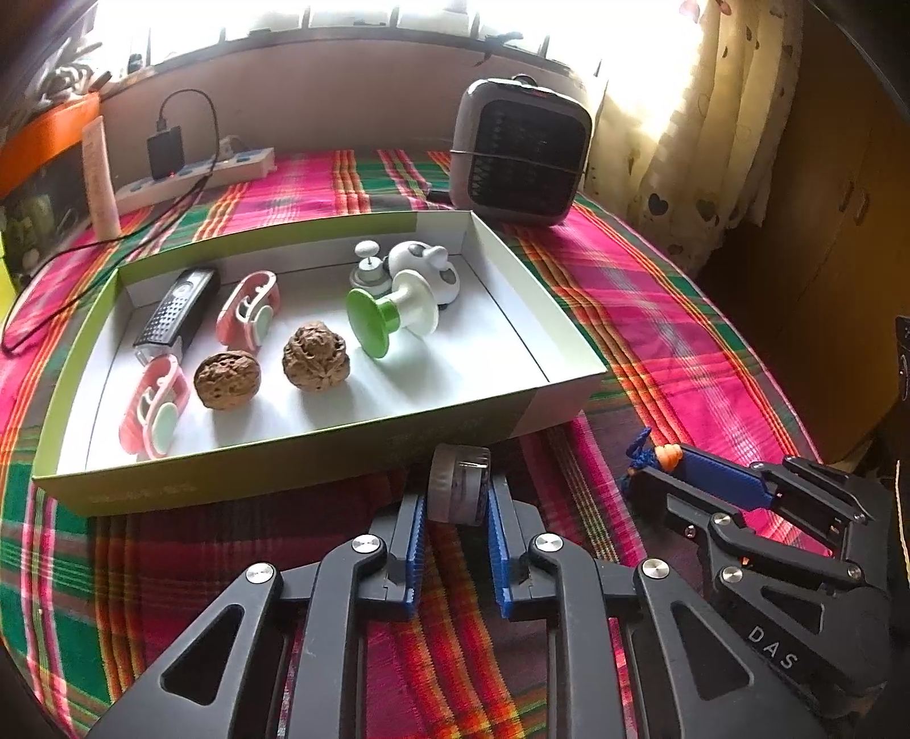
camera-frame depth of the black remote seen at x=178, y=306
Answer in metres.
0.131m, roughly.
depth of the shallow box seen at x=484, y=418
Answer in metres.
0.120m, roughly.
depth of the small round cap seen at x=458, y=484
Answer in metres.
0.106m, roughly.
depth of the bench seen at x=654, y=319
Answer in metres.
0.235m, roughly.
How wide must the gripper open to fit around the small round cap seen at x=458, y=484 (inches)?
roughly 0.7in
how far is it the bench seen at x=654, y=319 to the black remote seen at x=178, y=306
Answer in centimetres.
Estimated: 30.9cm.
